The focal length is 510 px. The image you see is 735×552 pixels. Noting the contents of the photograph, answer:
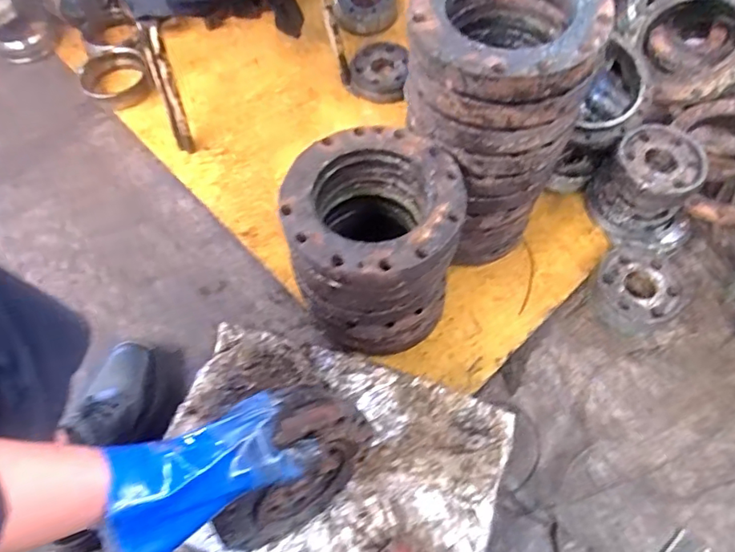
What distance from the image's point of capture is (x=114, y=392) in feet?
2.196

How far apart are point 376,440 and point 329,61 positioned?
726 mm

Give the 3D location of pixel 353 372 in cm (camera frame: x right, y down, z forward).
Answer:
(-1.9, 13.3, 70.3)

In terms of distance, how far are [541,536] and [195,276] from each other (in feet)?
2.012

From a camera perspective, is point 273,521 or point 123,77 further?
point 123,77

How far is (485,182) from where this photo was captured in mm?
607

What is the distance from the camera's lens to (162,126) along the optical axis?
92.2 cm

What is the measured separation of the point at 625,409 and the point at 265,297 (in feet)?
1.779

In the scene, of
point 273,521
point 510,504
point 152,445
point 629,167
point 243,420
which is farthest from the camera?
point 629,167

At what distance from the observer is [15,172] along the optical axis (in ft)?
3.025

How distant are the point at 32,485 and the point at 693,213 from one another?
34.49 inches

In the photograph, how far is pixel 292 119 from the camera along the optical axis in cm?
95.5

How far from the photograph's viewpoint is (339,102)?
960 millimetres

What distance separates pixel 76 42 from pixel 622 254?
112.1 cm

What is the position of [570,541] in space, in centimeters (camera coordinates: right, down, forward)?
(24.8, 32.5, 62.4)

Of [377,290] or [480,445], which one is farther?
[480,445]

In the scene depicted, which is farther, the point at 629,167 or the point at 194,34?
the point at 194,34

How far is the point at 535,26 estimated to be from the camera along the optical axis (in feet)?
1.920

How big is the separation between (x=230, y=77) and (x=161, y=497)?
0.833 metres

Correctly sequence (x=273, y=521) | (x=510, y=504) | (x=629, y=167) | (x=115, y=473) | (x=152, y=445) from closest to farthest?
(x=115, y=473), (x=152, y=445), (x=273, y=521), (x=510, y=504), (x=629, y=167)

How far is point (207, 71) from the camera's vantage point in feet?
3.333

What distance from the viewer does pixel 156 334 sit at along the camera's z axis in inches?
30.33

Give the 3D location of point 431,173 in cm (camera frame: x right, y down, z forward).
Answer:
(7.0, -11.2, 55.9)
